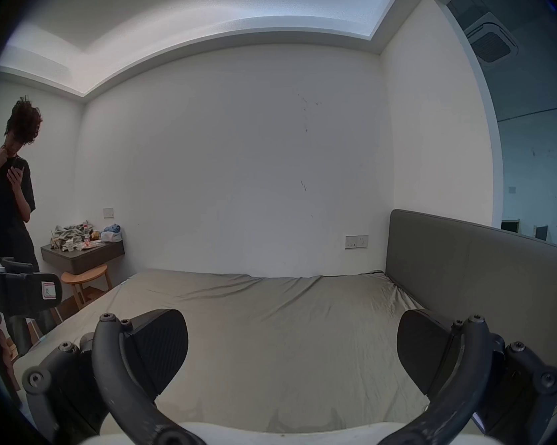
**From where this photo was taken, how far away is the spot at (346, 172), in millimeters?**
Around 1232 millimeters.

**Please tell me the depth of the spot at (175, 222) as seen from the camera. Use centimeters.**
About 134.2 centimeters from the camera.

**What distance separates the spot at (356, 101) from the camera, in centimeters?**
I'd say 114.0 centimeters.

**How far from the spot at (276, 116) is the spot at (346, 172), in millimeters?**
I get 630 millimeters.

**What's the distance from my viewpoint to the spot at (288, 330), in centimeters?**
That's 77.8 centimeters.

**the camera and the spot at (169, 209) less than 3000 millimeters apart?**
yep

